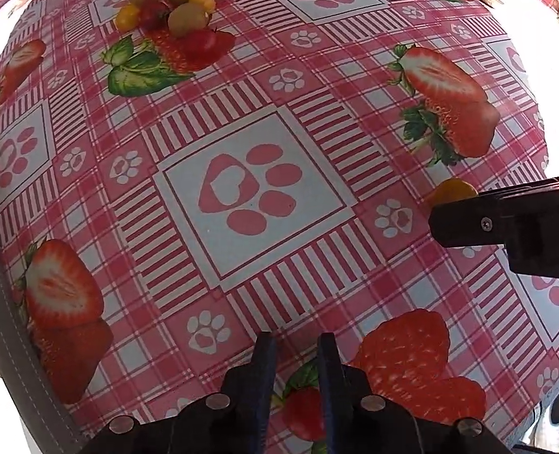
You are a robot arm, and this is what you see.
[request] depth of the spot at x=494, y=61
Report lengths in cm. Round it. Number only.
[reply] 18
[request] what is distance of the spot at x=98, y=322 to the camera
Report lengths in cm. Round it. Number only.
[reply] 13
[request] Of the two, the spot at x=397, y=396 and the spot at x=223, y=189, which is closest to the camera?
[reply] spot at x=397, y=396
[request] What is the distance between the camera and the spot at x=94, y=291 (cm)? Round it. Number only.
[reply] 13
[request] Given 6 cm, is the spot at x=439, y=330 nearer the camera than that? Reply YES or NO.
[reply] NO.
[request] Depth to the spot at x=61, y=373, please. Report lengths in cm. Round it. Number only.
[reply] 12
[request] Say how far the spot at x=98, y=322 is from the spot at x=494, y=61. Report lengths in cm. Round it. Number only.
[reply] 31
[request] How far apart, point to point, are the spot at x=397, y=396 and the spot at x=439, y=330 (cm)? Round it. Number only.
[reply] 4
